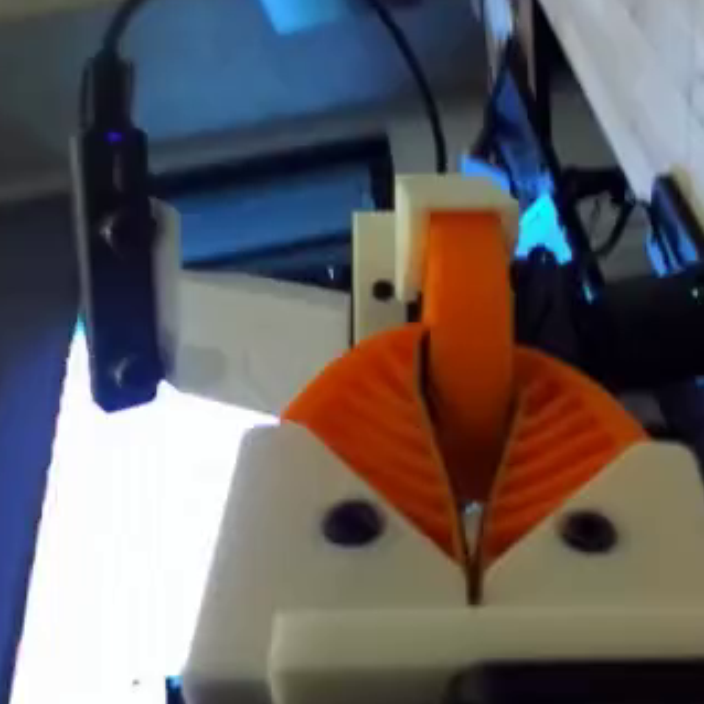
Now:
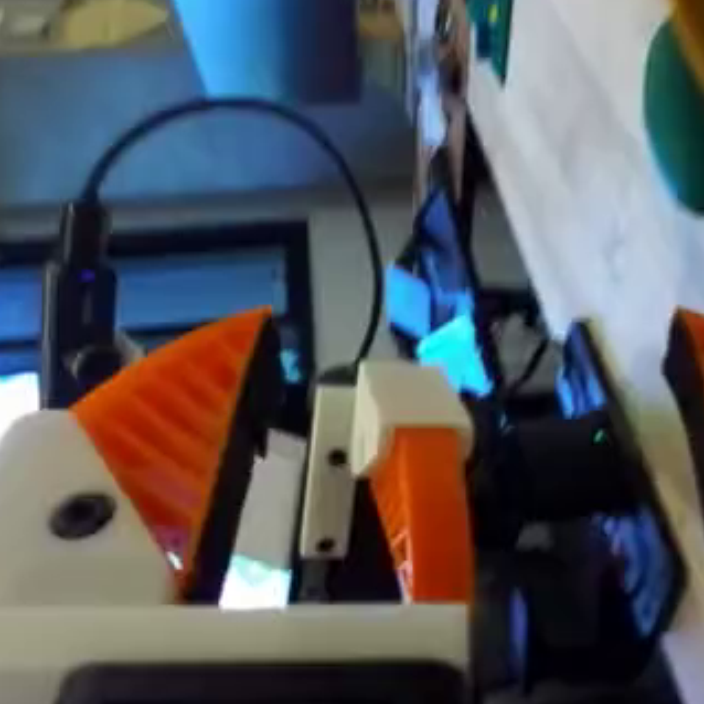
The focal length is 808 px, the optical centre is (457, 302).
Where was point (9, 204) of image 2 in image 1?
hidden
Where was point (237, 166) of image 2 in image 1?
[310, 87]
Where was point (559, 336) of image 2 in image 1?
[643, 196]
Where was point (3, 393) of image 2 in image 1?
hidden
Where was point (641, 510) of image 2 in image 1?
out of view
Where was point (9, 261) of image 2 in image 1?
hidden
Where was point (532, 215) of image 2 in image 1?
[606, 73]
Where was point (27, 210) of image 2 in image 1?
hidden
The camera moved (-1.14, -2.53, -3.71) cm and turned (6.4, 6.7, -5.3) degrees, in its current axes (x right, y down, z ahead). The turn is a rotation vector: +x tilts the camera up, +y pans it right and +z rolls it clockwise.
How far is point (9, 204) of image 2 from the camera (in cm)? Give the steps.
Same point in image 1: hidden, so can't triangulate
Estimated depth ~ 361.3 cm
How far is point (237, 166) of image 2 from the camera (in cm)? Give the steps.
Same point in image 1: (310, 87)
Lens distortion: small
With the camera's turn undone = (310, 87) rotated by (-6.4, -6.7, 5.3) degrees = (231, 160)
Parallax in x = 231 - 237 = -6 px, too small to triangulate
Estimated depth ~ 362.3 cm
